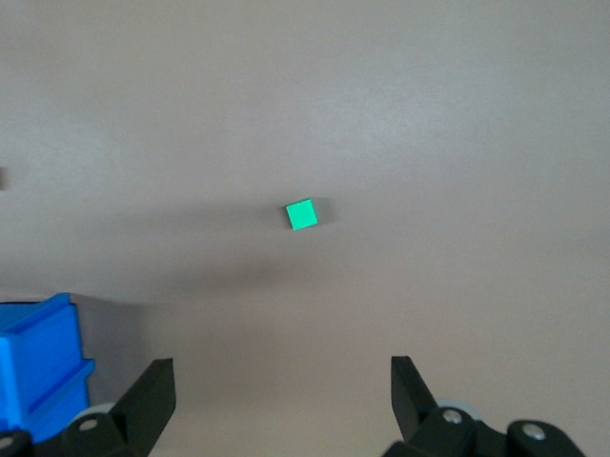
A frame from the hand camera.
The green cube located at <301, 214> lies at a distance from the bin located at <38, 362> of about 41 centimetres.
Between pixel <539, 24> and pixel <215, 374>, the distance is 69 centimetres.
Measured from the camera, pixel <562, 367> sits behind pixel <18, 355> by 11 centimetres.
